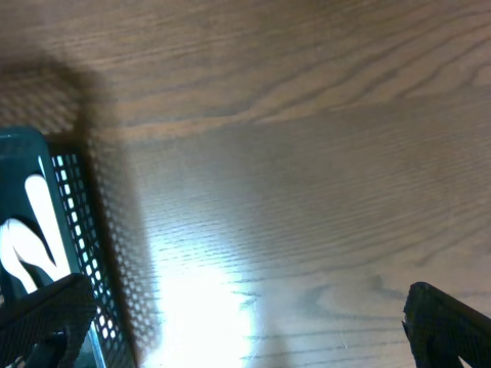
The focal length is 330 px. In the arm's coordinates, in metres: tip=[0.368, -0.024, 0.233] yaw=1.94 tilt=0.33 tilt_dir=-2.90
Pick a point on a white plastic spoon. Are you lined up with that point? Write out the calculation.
White plastic spoon: pixel (37, 188)
Going straight down, the gripper lands at: (236, 191)
Error right in the picture ≈ -0.195 m
Error up in the picture ≈ 0.004 m
Picture right, in the arm's axes = (cos(yaw), sin(yaw)) = (cos(1.94), sin(1.94)) = (-0.361, 0.933)
Picture up, in the arm's axes = (-sin(yaw), cos(yaw)) = (-0.933, -0.361)
Move = error right × picture right + error up × picture up = -0.195 × (-0.361, 0.933) + 0.004 × (-0.933, -0.361) = (0.067, -0.183) m
New position = tip + move = (0.368, -0.024) + (0.067, -0.183) = (0.435, -0.207) m
Distance to move = √(0.067² + (-0.183)²) = 0.195 m
Lined up (within 0.02 m)? 0.195 ≥ 0.02, so no
